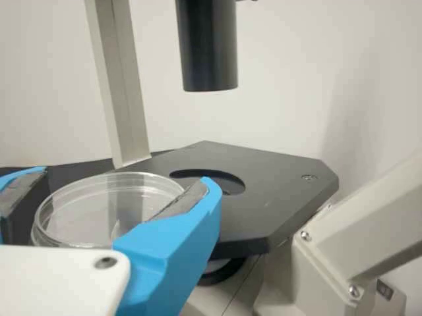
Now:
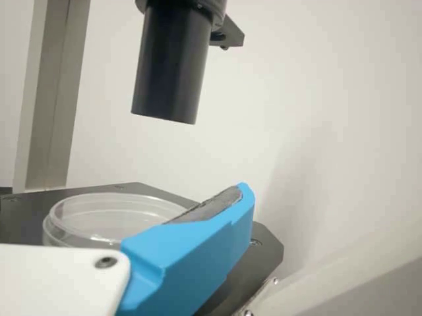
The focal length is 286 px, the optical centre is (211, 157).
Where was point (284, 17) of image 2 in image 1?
out of view
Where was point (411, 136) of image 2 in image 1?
out of view
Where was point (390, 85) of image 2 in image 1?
out of view
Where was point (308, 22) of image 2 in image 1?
out of view
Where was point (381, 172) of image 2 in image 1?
out of view
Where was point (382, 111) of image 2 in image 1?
out of view
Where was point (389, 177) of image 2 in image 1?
out of view
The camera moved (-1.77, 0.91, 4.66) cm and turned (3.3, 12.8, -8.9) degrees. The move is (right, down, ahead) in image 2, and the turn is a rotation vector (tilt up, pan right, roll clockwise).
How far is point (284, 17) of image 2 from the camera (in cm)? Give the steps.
Match in image 1: out of view, so can't triangulate
Estimated depth ≈ 38.9 cm
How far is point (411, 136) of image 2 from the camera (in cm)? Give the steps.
Match in image 1: out of view, so can't triangulate
Estimated depth ≈ 32.9 cm
